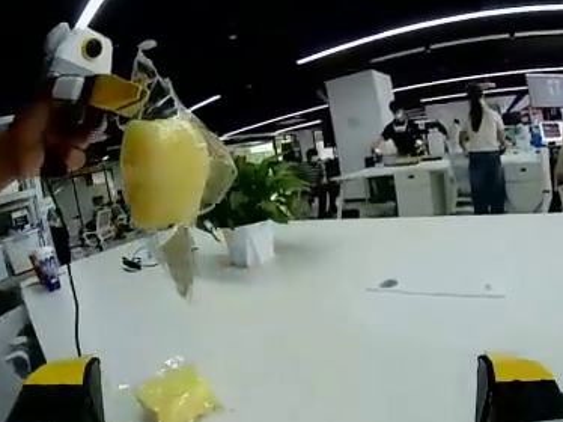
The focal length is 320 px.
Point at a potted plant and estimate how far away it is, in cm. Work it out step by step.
Pixel: (259, 201)
Edges: (228, 252), (278, 159)
Apparent span = sqrt((278 - 228)^2 + (252 - 159)^2) = 106 px
True span: about 32.0 cm
Distance from the camera = focal length * true span / apparent span = 320 * 32.0 / 106 = 96.6 cm
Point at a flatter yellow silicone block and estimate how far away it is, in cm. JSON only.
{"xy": [178, 397], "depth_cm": 33.4}
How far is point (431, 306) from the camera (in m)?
0.53
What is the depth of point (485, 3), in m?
2.48
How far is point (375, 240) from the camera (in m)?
1.04
